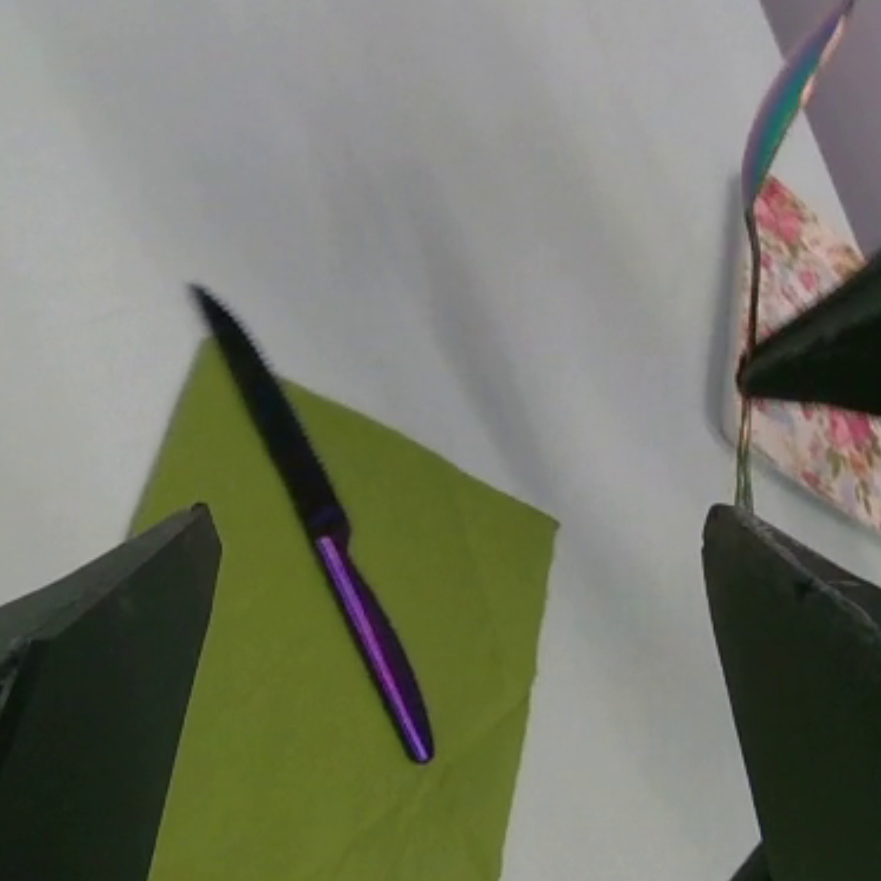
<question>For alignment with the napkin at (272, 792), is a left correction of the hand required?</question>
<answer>yep</answer>
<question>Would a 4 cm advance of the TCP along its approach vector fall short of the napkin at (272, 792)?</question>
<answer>nope</answer>
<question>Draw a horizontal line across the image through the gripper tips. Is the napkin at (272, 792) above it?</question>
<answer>nope</answer>
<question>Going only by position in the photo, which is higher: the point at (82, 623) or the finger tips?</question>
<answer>the finger tips</answer>
